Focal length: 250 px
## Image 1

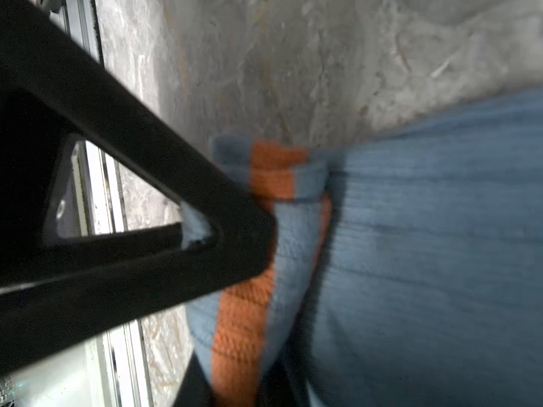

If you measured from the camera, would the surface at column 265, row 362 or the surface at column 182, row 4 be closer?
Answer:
The surface at column 265, row 362.
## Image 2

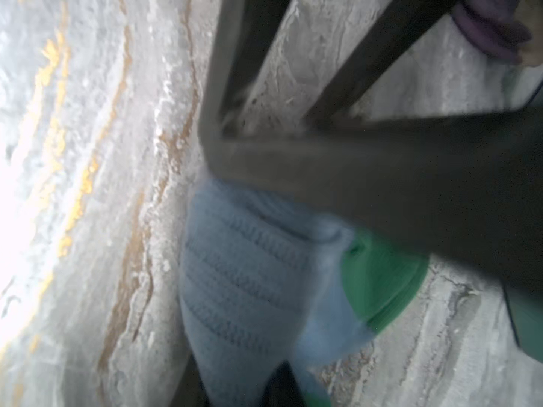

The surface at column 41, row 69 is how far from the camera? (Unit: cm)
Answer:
Roughly 6.2 cm.
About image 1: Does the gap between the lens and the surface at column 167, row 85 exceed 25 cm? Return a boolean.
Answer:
False
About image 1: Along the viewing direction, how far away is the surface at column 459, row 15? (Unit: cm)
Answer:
Roughly 6.3 cm.
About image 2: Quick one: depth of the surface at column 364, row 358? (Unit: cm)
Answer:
Roughly 16.1 cm.
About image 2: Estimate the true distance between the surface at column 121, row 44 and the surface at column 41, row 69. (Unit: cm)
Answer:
Roughly 2.3 cm.
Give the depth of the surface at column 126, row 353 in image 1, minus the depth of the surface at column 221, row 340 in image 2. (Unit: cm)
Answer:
10.0 cm.
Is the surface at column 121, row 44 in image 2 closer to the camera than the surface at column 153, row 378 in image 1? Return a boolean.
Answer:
True
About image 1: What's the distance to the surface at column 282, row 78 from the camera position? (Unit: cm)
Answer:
Roughly 8.7 cm.
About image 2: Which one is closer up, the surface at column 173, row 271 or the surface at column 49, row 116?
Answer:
The surface at column 49, row 116.
